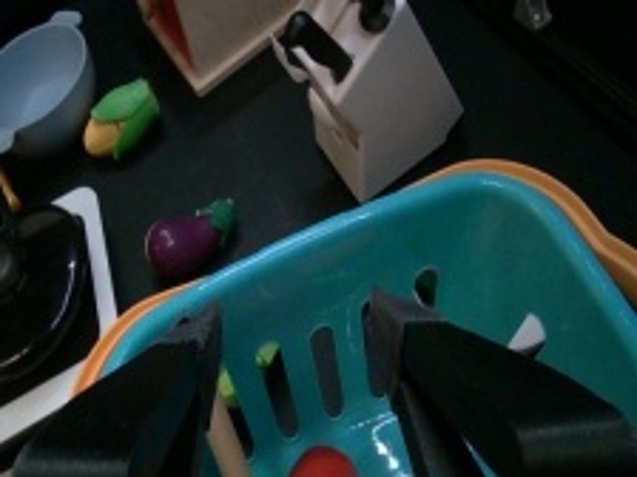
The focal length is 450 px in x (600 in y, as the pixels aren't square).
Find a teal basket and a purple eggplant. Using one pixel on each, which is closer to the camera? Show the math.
Teal basket: pixel (459, 231), depth ≈ 25.0 cm
Purple eggplant: pixel (180, 248), depth ≈ 37.6 cm
Compare the depths: 25.0 < 37.6
Closer: teal basket
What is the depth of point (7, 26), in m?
0.635
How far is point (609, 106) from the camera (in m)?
0.395
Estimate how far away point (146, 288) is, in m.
0.401
